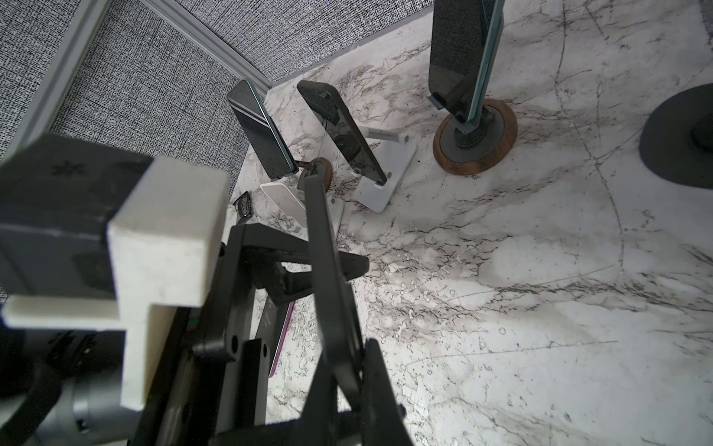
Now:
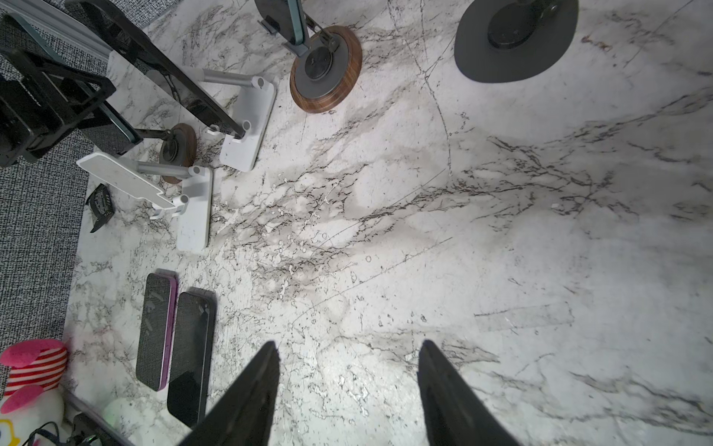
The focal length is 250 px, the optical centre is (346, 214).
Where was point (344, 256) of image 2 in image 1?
[473, 319]
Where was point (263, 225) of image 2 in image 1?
[387, 264]
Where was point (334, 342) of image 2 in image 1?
[451, 402]
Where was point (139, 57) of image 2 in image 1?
[336, 124]
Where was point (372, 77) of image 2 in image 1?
[527, 152]
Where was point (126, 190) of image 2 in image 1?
[283, 210]
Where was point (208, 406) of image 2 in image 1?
hidden
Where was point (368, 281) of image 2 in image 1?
[499, 354]
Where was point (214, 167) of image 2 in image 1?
[345, 200]
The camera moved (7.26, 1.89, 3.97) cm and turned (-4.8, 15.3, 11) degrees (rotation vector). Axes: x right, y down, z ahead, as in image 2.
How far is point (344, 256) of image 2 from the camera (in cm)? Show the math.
Same point in image 1: (473, 319)
Lens distortion: small
Without the rotation = (473, 319) rotated by (4.8, -15.3, -11) degrees = (409, 270)
Disparity in x = 409 - 344 = 65 px
Pixels from centre = 409 - 346 = 63 px
Depth = (focal length * move right - pixels from centre * move ahead) / disparity = (250 * 7.26 - 63 * 3.97) / 65 = (1815 - 250.11) / 65 = 1564.89 / 65 = 24.1 cm
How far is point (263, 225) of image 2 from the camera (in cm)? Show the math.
Same point in image 1: (387, 264)
Lens distortion: small
Without the rotation = (387, 264) rotated by (4.8, -15.3, -11) degrees = (327, 240)
Disparity in x = 327 - 263 = 64 px
Pixels from centre = 327 - 346 = -19 px
Depth = (focal length * move right - pixels from centre * move ahead) / disparity = (250 * 7.26 - (-19) * 3.97) / 64 = (1815 - (-75.43)) / 64 = 1890.43 / 64 = 29.5 cm
